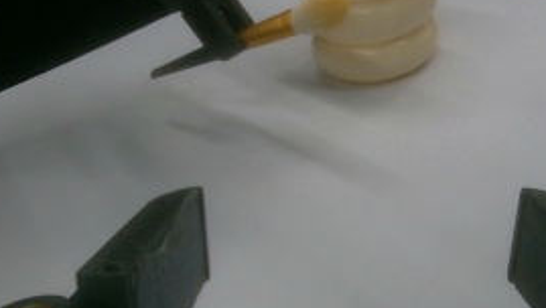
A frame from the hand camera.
The depth gap between pixel [303, 304] and the farther holder at [376, 11] is 0.09 meters.
As the crow flies, the holder at [376, 11] to pixel [303, 304] is 0.20 meters.
Pixel [183, 266] sits 0.08 meters from the camera.
Straight-line distance, pixel [183, 266] to pixel [139, 19]: 0.52 meters.
From the lens, pixel [161, 225] is about 0.08 meters away.
Pixel [220, 238] appears at a camera distance of 0.26 meters.
